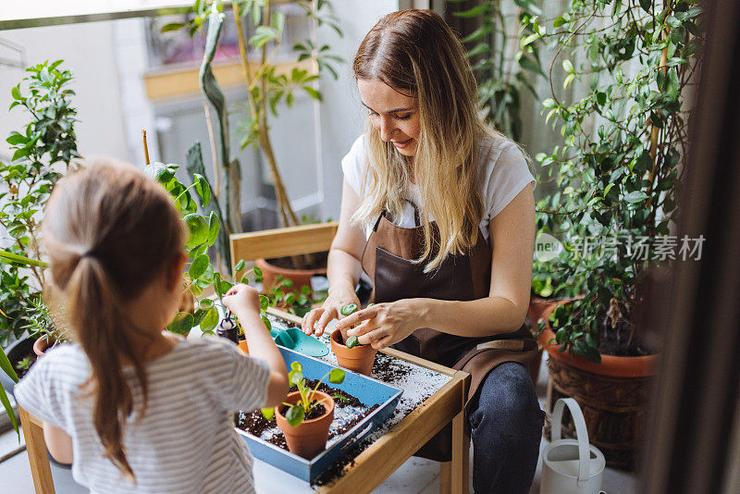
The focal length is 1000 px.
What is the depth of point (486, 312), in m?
2.278
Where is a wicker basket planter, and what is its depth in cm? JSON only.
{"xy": [603, 400], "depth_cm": 264.2}
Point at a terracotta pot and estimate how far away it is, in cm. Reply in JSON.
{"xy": [606, 361], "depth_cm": 259.6}
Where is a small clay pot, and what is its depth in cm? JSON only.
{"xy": [308, 428], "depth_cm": 183.5}
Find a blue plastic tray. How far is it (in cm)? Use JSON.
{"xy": [341, 444], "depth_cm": 188.5}
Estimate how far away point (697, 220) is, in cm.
136.3
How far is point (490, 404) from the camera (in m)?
2.158
